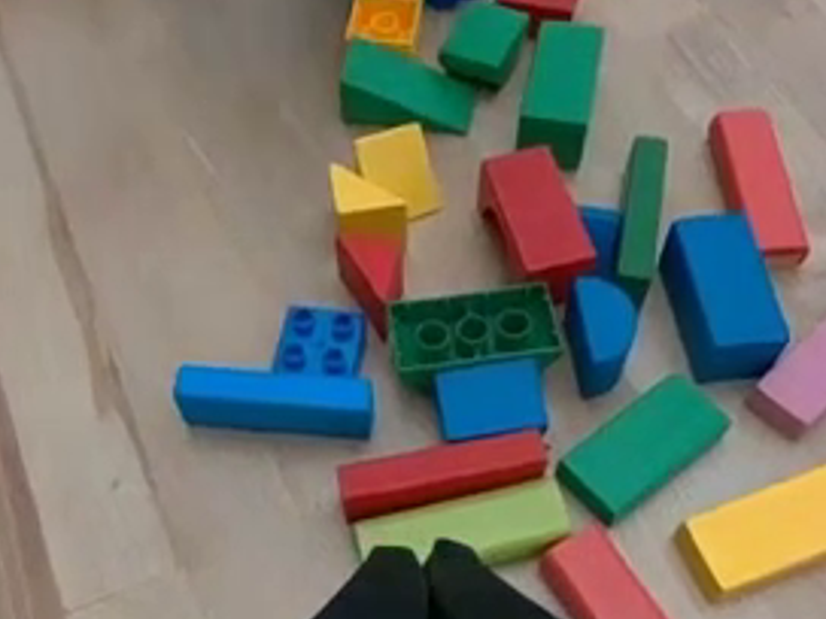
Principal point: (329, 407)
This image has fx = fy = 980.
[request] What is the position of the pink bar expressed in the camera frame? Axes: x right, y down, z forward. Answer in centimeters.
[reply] (18.1, -1.1, 37.0)
